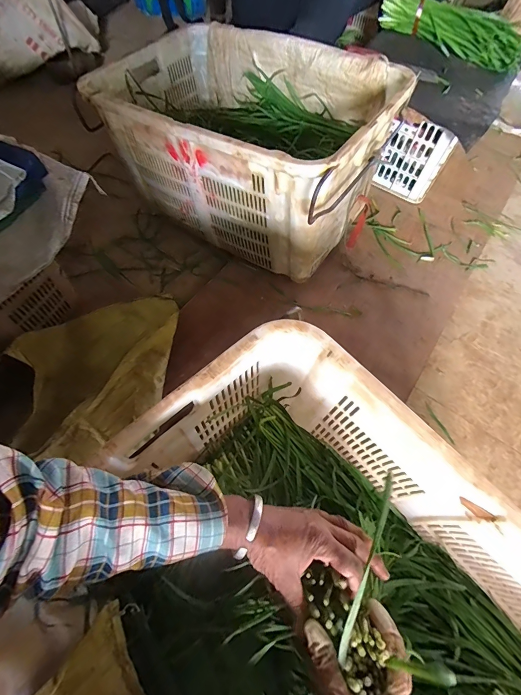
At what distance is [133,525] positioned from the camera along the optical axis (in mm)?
301

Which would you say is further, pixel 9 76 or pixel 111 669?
pixel 9 76

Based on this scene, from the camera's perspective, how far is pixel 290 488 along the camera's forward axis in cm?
58.6

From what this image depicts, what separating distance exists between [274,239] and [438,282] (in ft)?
1.696

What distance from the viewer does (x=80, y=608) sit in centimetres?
41.7

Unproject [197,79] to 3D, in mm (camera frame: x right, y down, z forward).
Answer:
(-187, -799, 985)

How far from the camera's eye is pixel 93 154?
45.06 inches

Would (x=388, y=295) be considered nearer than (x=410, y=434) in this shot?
No

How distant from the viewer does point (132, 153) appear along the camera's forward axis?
33.77 inches

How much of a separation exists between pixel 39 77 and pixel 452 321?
1.689 metres

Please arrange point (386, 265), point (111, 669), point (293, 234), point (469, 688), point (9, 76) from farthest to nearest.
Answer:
point (9, 76) > point (386, 265) > point (293, 234) > point (469, 688) > point (111, 669)

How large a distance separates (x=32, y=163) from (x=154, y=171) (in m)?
0.364

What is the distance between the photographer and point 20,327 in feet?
2.418

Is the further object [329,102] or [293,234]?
[329,102]

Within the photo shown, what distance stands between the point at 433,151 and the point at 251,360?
92.6cm

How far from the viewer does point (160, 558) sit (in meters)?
0.324

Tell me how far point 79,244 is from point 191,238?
1.139 feet

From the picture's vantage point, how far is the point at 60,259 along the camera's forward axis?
1.093 meters

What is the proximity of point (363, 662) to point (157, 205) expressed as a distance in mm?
1055

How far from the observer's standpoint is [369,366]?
2.740ft

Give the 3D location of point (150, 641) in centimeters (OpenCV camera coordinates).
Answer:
(-14.3, 38.4, 44.3)

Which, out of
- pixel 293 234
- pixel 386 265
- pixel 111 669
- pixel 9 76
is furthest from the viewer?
pixel 9 76

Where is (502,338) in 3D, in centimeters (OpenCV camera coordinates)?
(65.3, -2.5, 87.8)
